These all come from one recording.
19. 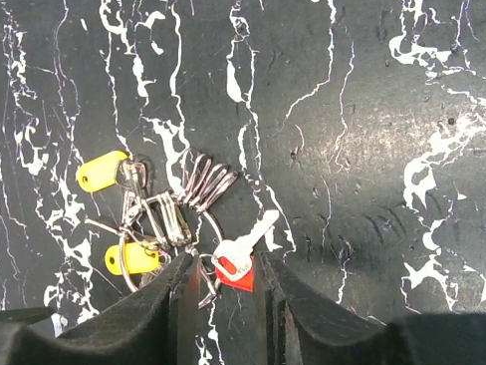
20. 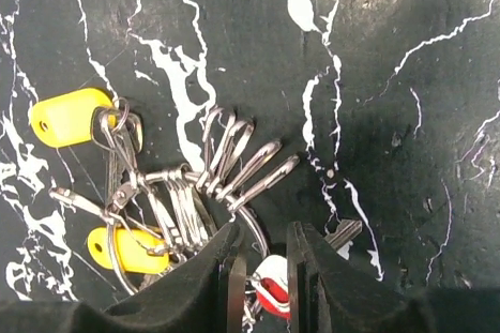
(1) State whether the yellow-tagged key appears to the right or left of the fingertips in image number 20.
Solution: left
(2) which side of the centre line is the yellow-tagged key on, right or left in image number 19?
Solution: left
